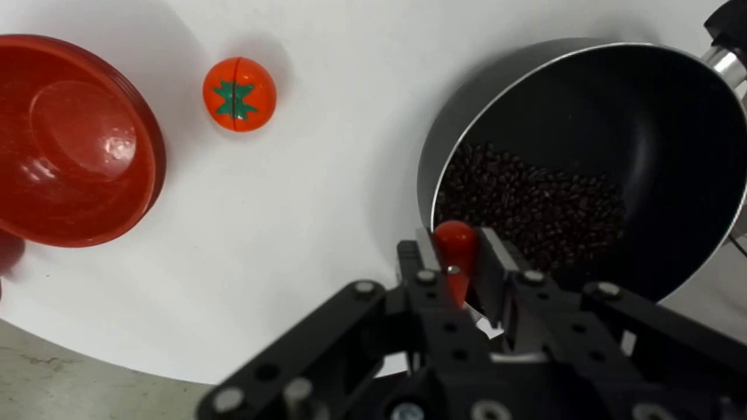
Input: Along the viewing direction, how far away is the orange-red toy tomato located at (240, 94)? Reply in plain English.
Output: Roughly 33 centimetres.
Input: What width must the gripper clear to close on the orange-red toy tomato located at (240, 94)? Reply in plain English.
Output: Around 6 centimetres, I'd say.
